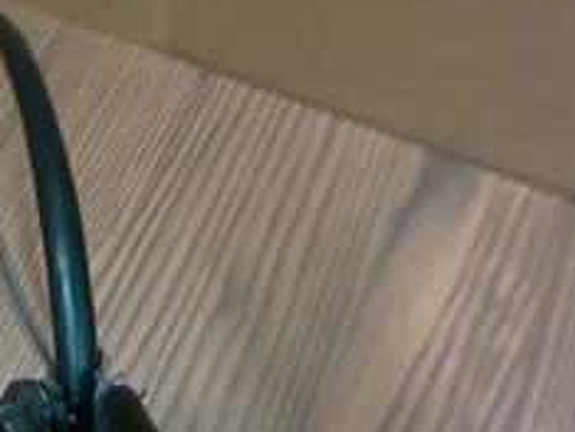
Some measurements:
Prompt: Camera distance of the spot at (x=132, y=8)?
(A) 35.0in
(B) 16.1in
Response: B

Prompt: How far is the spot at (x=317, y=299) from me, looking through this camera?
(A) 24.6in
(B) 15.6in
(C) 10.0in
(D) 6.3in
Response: B

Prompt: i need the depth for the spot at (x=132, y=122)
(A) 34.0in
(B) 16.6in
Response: B

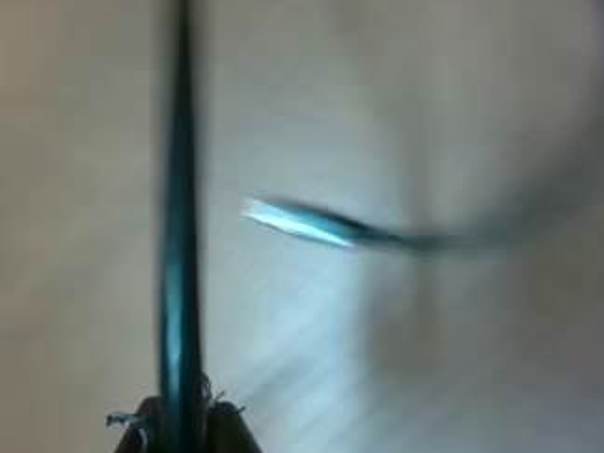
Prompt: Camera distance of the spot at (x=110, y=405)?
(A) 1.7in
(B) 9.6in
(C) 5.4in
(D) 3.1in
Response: B

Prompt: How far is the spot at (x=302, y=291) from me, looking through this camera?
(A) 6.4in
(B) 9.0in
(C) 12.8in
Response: B

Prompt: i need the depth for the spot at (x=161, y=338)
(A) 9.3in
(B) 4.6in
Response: A

